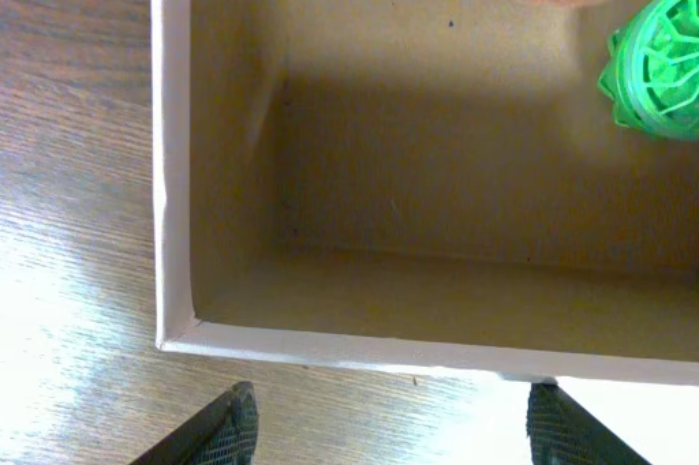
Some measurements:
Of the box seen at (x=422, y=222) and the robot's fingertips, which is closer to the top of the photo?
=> The box seen at (x=422, y=222)
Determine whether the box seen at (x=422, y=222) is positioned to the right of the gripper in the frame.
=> Yes
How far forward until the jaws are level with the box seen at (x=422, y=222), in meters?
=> 0.100 m
